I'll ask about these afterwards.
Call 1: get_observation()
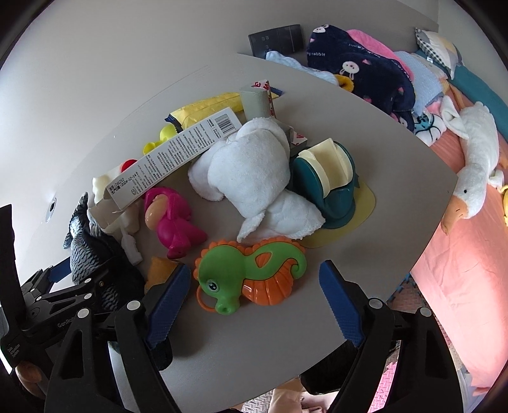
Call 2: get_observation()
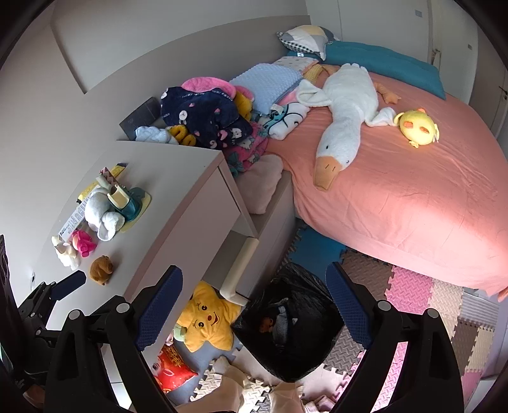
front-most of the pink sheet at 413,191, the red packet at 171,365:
pink sheet
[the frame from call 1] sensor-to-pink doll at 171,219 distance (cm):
14.1
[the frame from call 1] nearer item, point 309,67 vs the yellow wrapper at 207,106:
yellow wrapper at 207,106
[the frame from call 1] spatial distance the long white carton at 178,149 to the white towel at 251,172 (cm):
8.6
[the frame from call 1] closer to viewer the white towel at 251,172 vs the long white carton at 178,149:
white towel
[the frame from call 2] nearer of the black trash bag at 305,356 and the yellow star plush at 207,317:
black trash bag
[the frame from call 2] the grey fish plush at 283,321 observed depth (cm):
74.6
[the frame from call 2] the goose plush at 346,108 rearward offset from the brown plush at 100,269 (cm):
40.3
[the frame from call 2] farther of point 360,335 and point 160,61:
point 160,61
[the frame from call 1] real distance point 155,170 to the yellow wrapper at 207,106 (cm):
9.1
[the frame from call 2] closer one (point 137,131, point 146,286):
point 146,286
